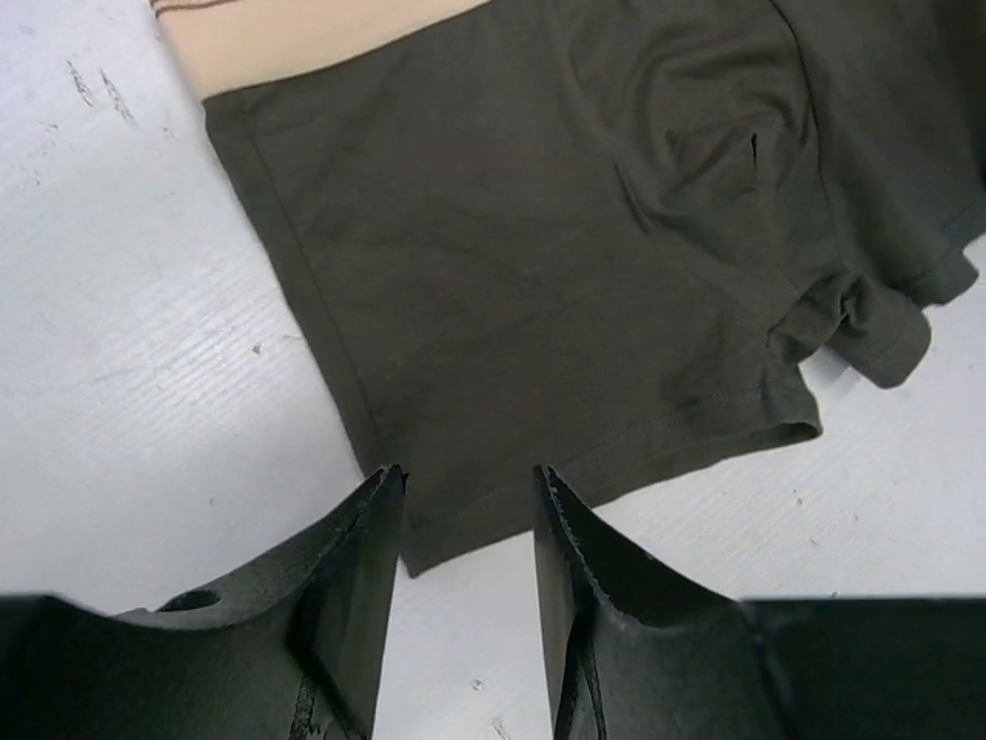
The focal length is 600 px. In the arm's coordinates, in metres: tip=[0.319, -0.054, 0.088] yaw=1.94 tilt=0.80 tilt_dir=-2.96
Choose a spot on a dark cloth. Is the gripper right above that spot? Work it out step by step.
Dark cloth: at (586, 262)
Going straight down, the gripper lands at: (440, 429)
Error right in the image ≈ 0.055 m
Error up in the image ≈ 0.062 m
Image right, in the arm's axes = (cos(yaw), sin(yaw)) = (cos(1.94), sin(1.94)) = (-0.361, 0.933)
Image up, in the arm's axes = (-sin(yaw), cos(yaw)) = (-0.933, -0.361)
Move = error right × image right + error up × image up = 0.055 × (-0.361, 0.933) + 0.062 × (-0.933, -0.361) = (-0.078, 0.029) m
New position = tip + move = (0.319, -0.054) + (-0.078, 0.029) = (0.241, -0.025) m
Distance to move = √((-0.078)² + 0.029²) = 0.083 m
Lined up (within 0.02 m)? 0.083 ≥ 0.02, so no
